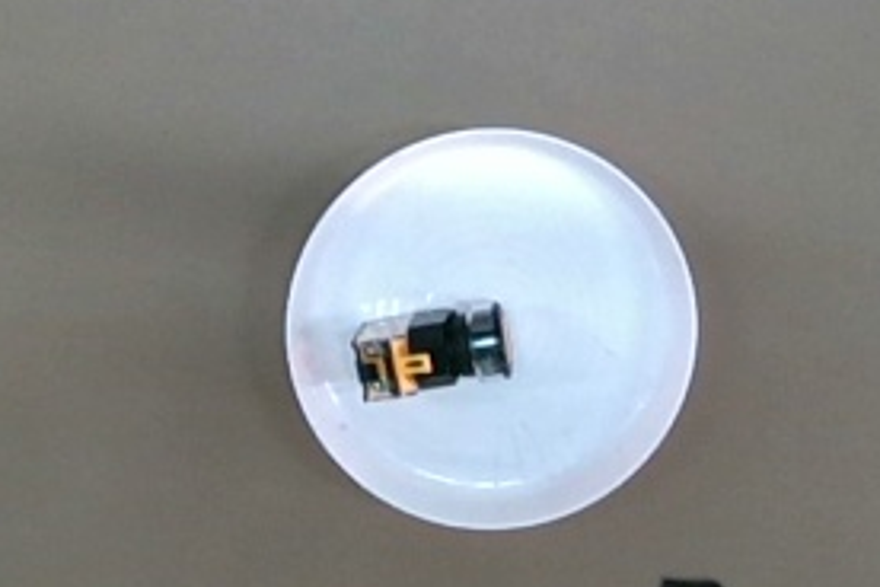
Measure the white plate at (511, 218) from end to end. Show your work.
True size ≈ 18.5 cm
Edges: (288, 330), (696, 330)
Size in pixels = 696 - 288 = 408 px
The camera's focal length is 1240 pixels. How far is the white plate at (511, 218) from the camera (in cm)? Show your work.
Depth = focal length × true size / size in pixels = 1240 × 18.5 / 408 = 56.2 cm
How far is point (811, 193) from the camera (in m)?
0.567
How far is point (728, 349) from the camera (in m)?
0.576
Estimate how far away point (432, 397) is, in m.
0.577
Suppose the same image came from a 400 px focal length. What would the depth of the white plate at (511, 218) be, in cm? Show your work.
Depth = focal length × true size / size in pixels = 400 × 18.5 / 408 = 18.1 cm
